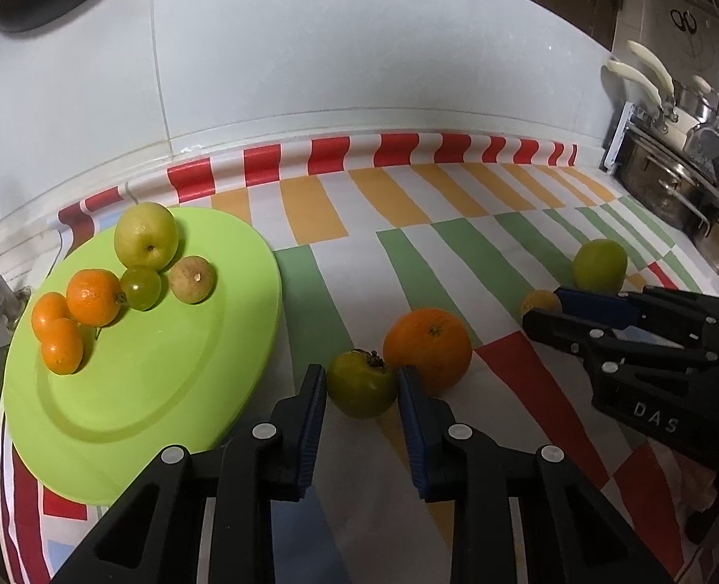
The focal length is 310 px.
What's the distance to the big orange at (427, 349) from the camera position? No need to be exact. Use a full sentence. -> The big orange at (427, 349) has a depth from the camera of 13 centimeters.
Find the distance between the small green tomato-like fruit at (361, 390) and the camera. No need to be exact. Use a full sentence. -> Along the camera's viewing axis, the small green tomato-like fruit at (361, 390) is 11 centimeters out.
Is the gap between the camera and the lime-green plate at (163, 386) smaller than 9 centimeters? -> No.
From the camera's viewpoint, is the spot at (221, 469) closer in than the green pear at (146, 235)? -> Yes.
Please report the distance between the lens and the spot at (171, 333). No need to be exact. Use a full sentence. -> Along the camera's viewing axis, the spot at (171, 333) is 15 centimeters out.
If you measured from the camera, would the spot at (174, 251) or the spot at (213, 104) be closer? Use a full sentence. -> Comparing the spot at (174, 251) and the spot at (213, 104), the smaller distance from the camera belongs to the spot at (174, 251).
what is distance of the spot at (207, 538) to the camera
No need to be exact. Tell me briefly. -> The scene depth at the spot at (207, 538) is 9 centimeters.
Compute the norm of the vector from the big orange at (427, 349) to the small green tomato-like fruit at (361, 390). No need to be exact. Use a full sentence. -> The direct distance between the big orange at (427, 349) and the small green tomato-like fruit at (361, 390) works out to 3 centimeters.
